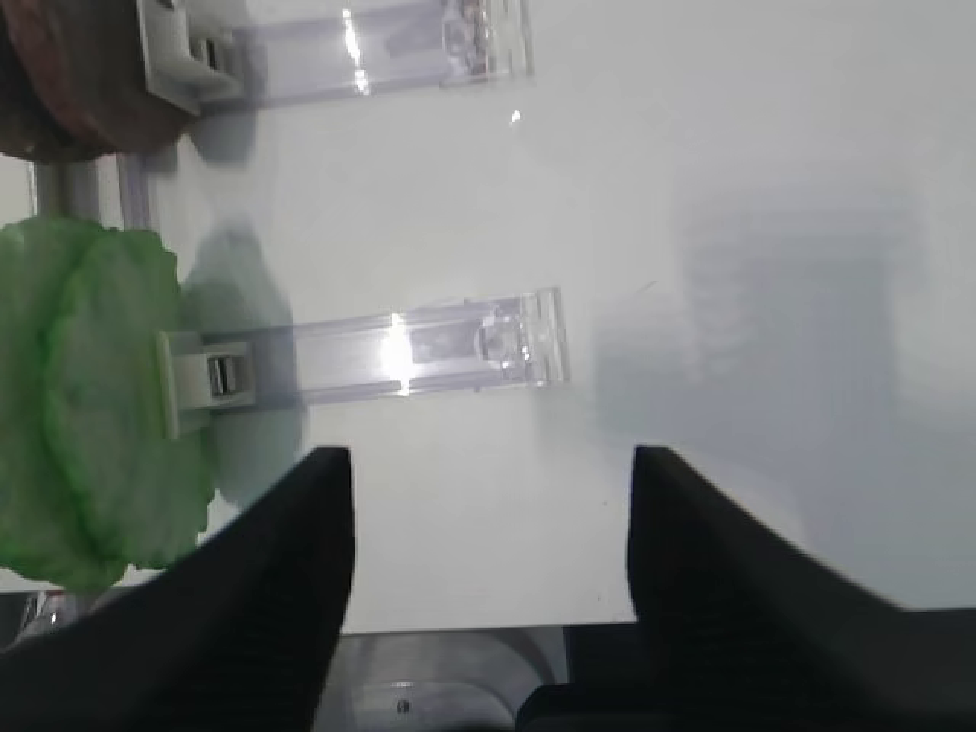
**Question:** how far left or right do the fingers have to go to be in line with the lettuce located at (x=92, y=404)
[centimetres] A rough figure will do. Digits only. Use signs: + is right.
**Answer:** -12

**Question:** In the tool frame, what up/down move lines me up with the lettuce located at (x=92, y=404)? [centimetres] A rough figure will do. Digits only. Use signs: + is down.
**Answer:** 2

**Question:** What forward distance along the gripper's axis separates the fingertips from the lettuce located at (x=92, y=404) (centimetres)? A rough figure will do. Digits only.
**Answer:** 10

